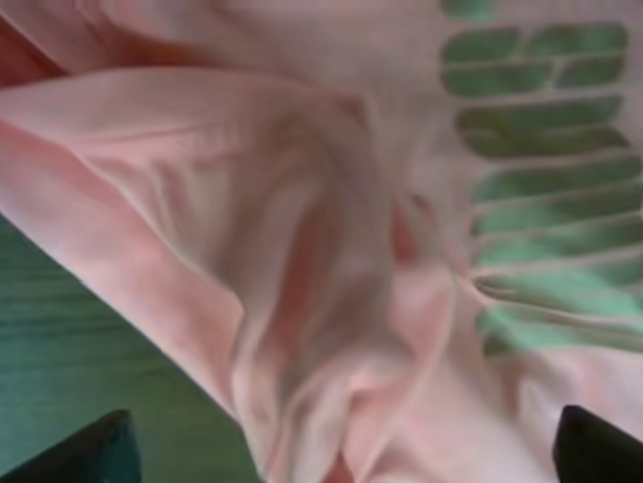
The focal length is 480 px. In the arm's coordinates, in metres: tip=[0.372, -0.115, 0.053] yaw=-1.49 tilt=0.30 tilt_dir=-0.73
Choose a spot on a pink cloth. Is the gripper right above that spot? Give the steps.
Pink cloth: pixel (207, 141)
Spot straight below the gripper: (312, 338)
Gap right in the image ≈ -0.027 m
Gap up in the image ≈ 0.056 m
Image right, in the arm's axes = (cos(yaw), sin(yaw)) = (cos(-1.49), sin(-1.49)) = (0.081, -0.997)
Image up, in the arm's axes = (-sin(yaw), cos(yaw)) = (0.997, 0.081)
Move = gap right × image right + gap up × image up = -0.027 × (0.081, -0.997) + 0.056 × (0.997, 0.081) = (0.054, 0.031) m
New position = tip + move = (0.372, -0.115) + (0.054, 0.031) = (0.426, -0.084) m
Distance to move = √(0.054² + 0.031²) = 0.062 m
Lined up (within 0.02 m)? 0.062 ≥ 0.02, so no
